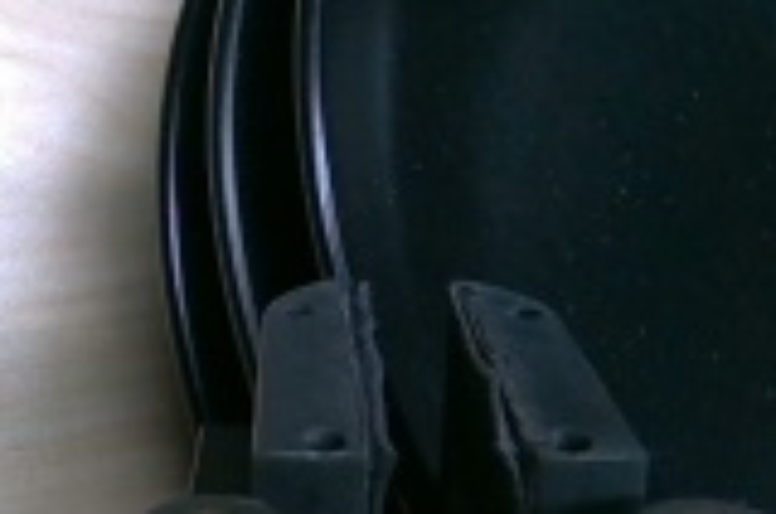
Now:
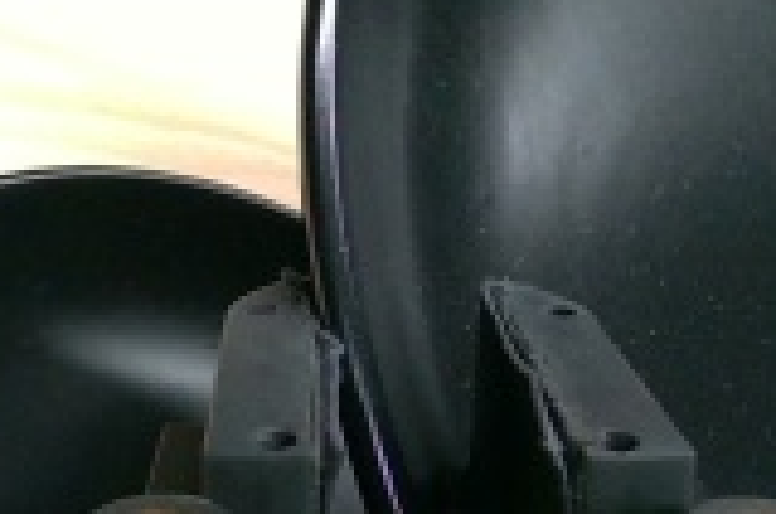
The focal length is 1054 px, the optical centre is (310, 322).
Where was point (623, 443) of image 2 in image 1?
on the gripper
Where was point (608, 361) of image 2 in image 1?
on the gripper
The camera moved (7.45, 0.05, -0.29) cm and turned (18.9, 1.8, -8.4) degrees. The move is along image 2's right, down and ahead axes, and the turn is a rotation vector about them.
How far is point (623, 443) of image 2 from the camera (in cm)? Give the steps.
Same point in image 1: it moves with the camera, so can't triangulate
Estimated depth ≈ 7.7 cm
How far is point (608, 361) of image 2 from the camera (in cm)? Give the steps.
Same point in image 1: it moves with the camera, so can't triangulate
Estimated depth ≈ 8.8 cm
